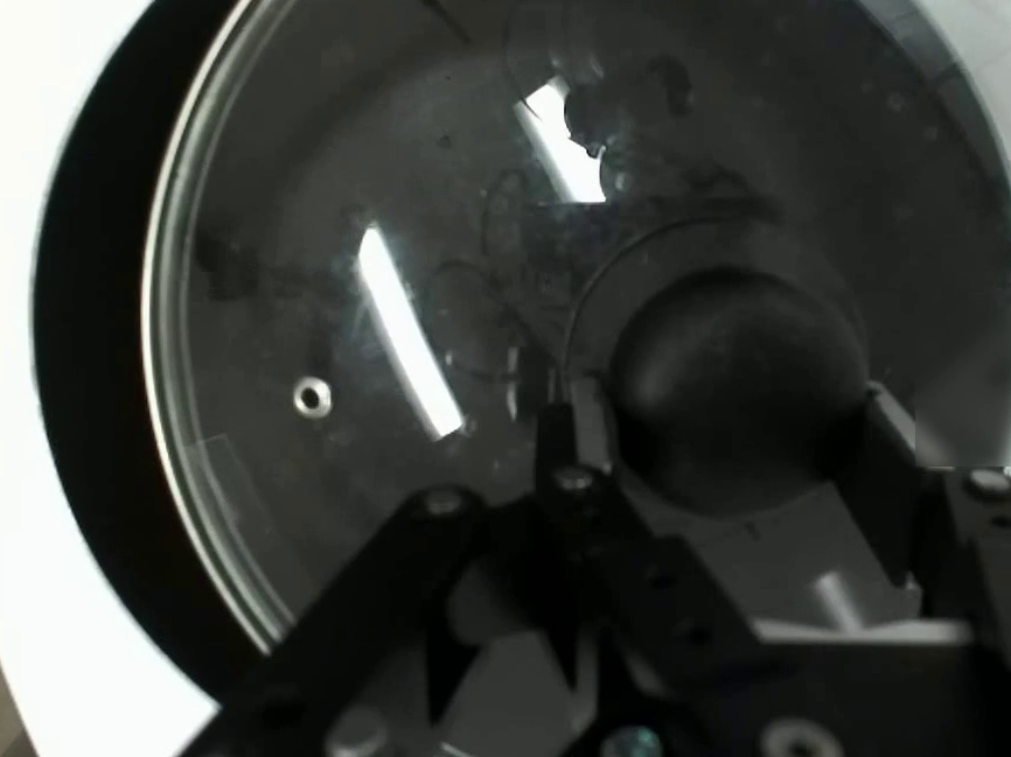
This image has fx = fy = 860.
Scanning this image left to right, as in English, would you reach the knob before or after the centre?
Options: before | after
after

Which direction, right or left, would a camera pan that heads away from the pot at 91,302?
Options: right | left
right

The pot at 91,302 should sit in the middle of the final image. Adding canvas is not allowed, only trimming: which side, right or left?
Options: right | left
right

